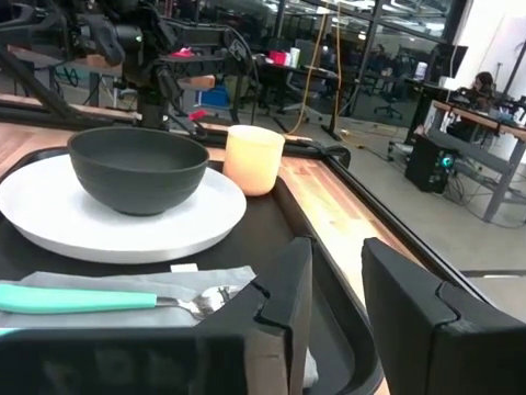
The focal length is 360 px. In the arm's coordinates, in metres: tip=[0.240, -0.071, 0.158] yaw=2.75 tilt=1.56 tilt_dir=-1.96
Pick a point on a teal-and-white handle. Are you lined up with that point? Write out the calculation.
Teal-and-white handle: pixel (13, 297)
Spot straight below the gripper: below the picture
Offset right in the picture ≈ -0.206 m
Offset up in the picture ≈ 0.121 m
Picture right, in the arm's axes = (cos(yaw), sin(yaw)) = (cos(2.75), sin(2.75)) = (-0.924, 0.382)
Picture up, in the arm's axes = (-sin(yaw), cos(yaw)) = (-0.382, -0.924)
Move = offset right × picture right + offset up × picture up = -0.206 × (-0.924, 0.382) + 0.121 × (-0.382, -0.924) = (0.144, -0.190) m
Goal = tip + move = (0.240, -0.071) + (0.144, -0.190) = (0.384, -0.261) m
Distance to move = √(0.144² + (-0.190)²) = 0.238 m
Lined up (within 0.02 m)? 0.238 ≥ 0.02, so no
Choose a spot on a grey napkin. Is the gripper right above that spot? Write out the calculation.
Grey napkin: pixel (182, 285)
Spot straight below the gripper: below the picture
Offset right in the picture ≈ -0.099 m
Offset up in the picture ≈ 0.177 m
Picture right, in the arm's axes = (cos(yaw), sin(yaw)) = (cos(2.75), sin(2.75)) = (-0.924, 0.382)
Picture up, in the arm's axes = (-sin(yaw), cos(yaw)) = (-0.382, -0.924)
Move = offset right × picture right + offset up × picture up = -0.099 × (-0.924, 0.382) + 0.177 × (-0.382, -0.924) = (0.024, -0.201) m
Goal = tip + move = (0.240, -0.071) + (0.024, -0.201) = (0.264, -0.272) m
Distance to move = √(0.024² + (-0.201)²) = 0.202 m
Lined up (within 0.02 m)? 0.202 ≥ 0.02, so no
